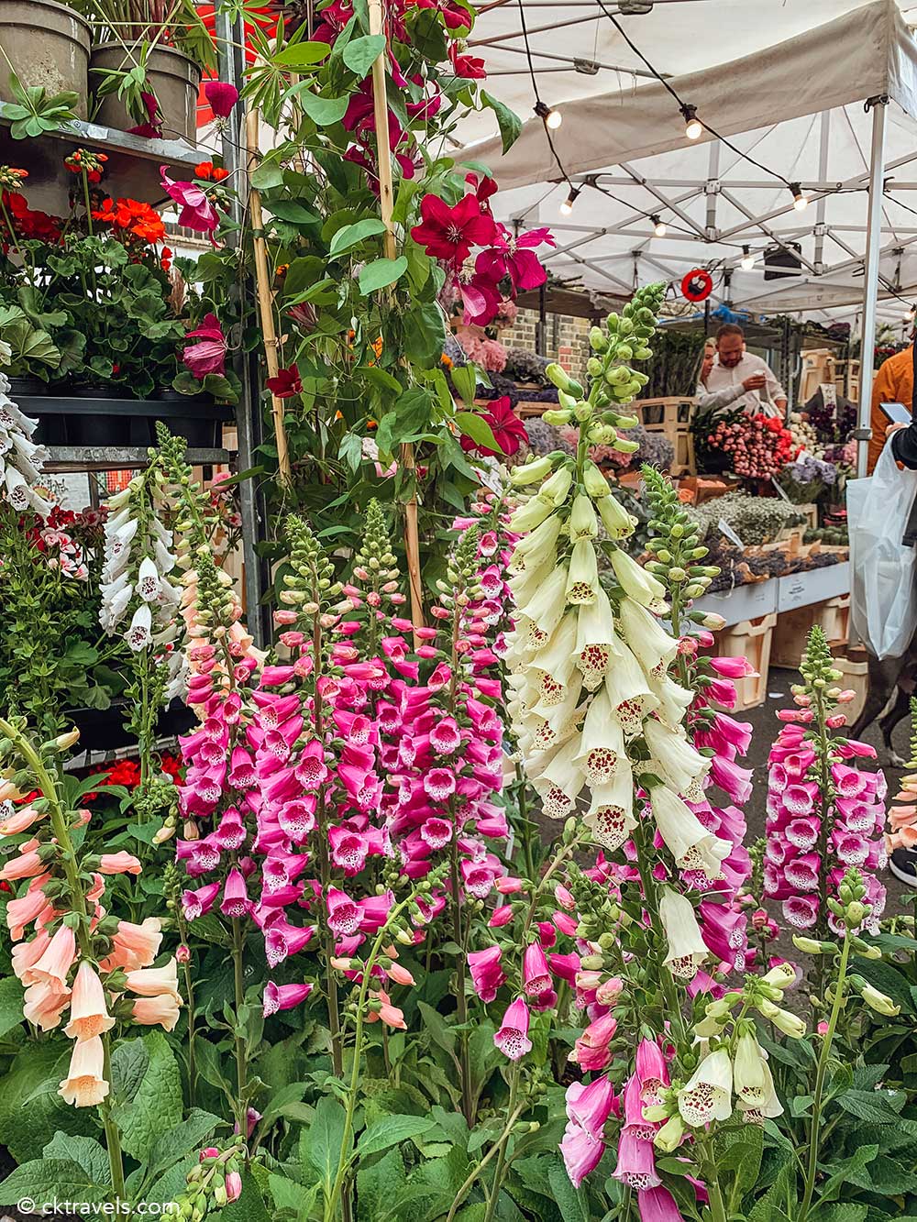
### Depth comparison between the bamboo cane stake at (264, 296) and the white foxglove flower at (596, 641): which is farther?
bamboo cane stake

### From the viewpoint of this shot, is the spot at (660, 1014) under 60 centimeters away?
No.

### whats closer to the camera the white flower cluster at (601, 666) or the green leaf at (152, 1100)
white flower cluster

